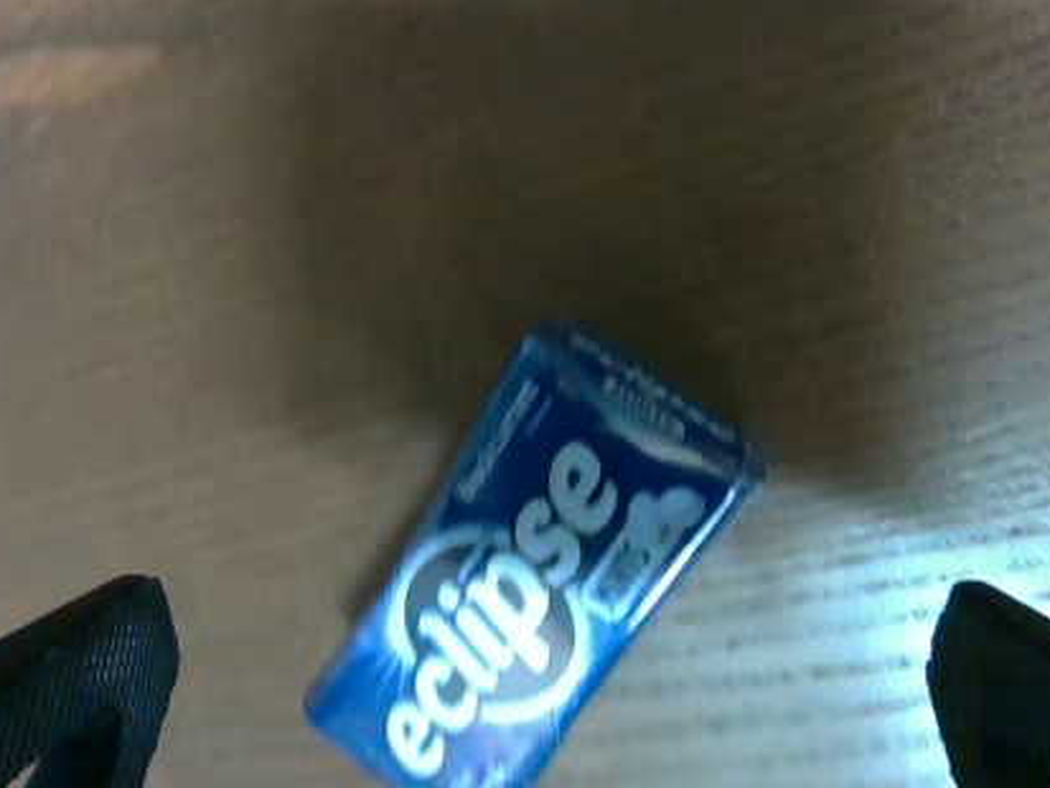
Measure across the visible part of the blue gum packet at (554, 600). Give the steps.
Actual size ~ 3.3 cm
Endpoints: (427, 517), (624, 646)
Apparent size = sqrt((624 - 427)**2 + (646 - 517)**2) = 235 px
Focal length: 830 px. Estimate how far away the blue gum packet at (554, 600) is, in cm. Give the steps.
Distance = focal length * actual size / apparent size = 830 * 3.3 / 235 = 11.7 cm
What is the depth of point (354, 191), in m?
0.14
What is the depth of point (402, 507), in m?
0.15
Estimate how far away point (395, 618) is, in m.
0.12
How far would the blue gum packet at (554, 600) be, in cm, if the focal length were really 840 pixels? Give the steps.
Distance = focal length * actual size / apparent size = 840 * 3.3 / 235 = 11.8 cm
